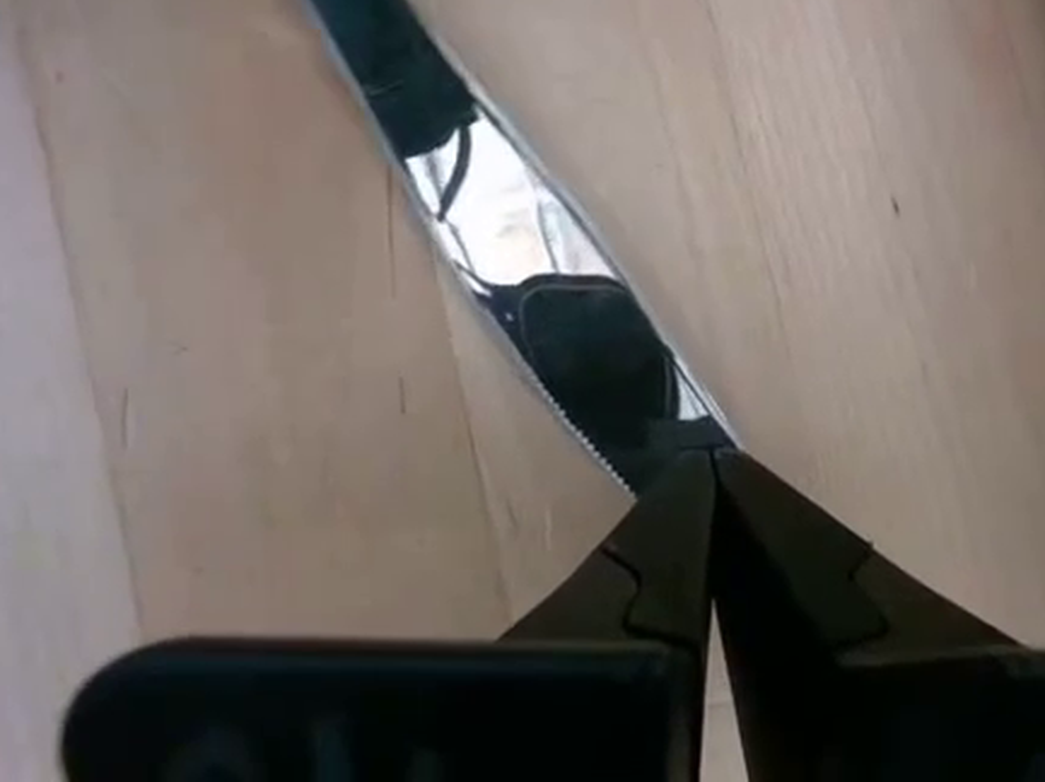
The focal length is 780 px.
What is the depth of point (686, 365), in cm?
10.7
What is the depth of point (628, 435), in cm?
10.6
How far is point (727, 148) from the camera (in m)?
0.112
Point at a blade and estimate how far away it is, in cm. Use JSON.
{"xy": [541, 278], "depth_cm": 10.6}
